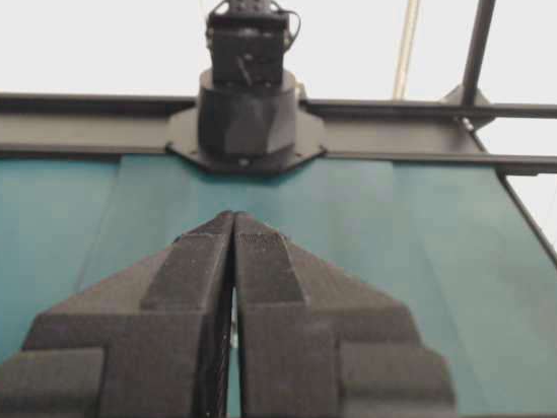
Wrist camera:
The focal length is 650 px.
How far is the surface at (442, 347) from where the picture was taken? I'd say 50.1 cm.
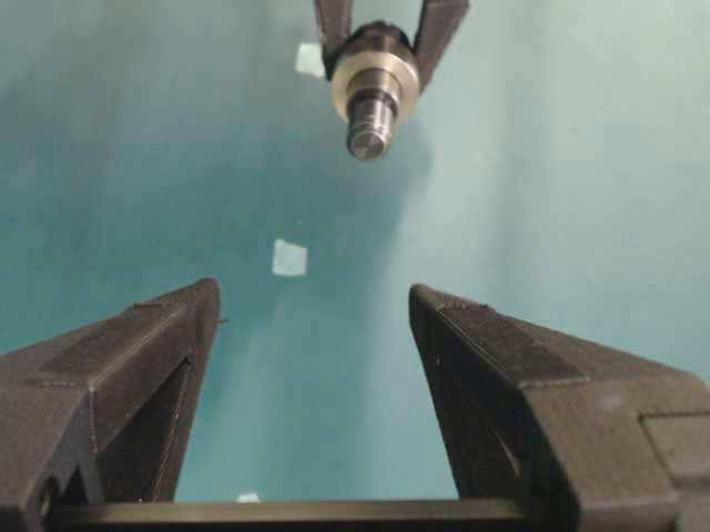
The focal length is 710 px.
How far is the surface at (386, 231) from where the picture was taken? I'd say 25.3 cm.
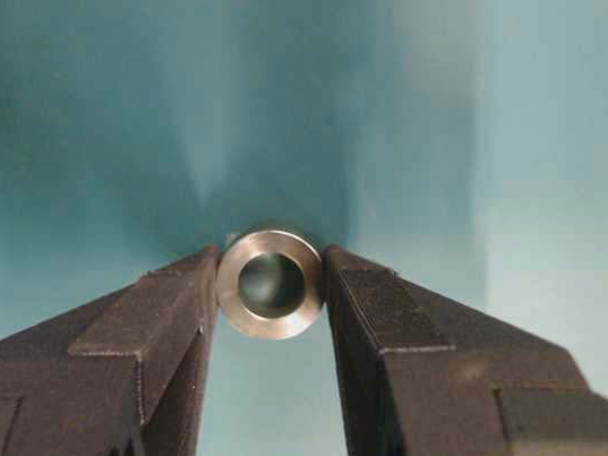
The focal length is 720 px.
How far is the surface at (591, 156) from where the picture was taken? I'd say 15.5 cm.
